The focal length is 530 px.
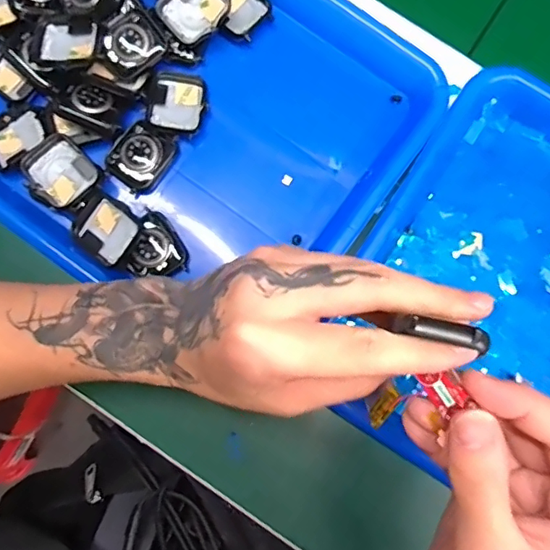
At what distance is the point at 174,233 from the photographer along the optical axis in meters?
0.346

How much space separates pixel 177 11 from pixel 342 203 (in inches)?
6.71

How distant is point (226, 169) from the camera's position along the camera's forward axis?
1.189 feet

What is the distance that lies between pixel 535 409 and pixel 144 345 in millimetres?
169

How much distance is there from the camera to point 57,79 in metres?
0.346

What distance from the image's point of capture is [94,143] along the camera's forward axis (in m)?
0.351

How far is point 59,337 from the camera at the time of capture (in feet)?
0.876

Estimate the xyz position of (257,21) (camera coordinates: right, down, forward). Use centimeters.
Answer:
(-1.2, -17.5, 36.6)

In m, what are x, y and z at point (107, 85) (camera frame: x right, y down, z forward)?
(-0.110, -0.125, 0.349)

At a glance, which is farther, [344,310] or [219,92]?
[219,92]

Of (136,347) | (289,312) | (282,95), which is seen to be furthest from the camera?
(282,95)

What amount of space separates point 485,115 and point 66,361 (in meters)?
0.307

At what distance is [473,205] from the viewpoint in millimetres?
355

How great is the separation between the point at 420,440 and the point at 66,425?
0.948 meters

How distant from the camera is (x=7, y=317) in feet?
0.909

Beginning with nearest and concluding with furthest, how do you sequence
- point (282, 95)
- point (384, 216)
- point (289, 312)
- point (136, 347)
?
1. point (289, 312)
2. point (136, 347)
3. point (384, 216)
4. point (282, 95)

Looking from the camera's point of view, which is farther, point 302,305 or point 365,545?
point 365,545

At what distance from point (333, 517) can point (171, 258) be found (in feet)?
0.659

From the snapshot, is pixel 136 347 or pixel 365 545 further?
pixel 365 545

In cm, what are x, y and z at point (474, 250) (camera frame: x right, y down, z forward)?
(13.2, -1.6, 35.1)

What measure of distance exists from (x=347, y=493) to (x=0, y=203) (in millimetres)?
305

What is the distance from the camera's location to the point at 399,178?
33.8 cm

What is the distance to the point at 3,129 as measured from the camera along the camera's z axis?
1.170ft
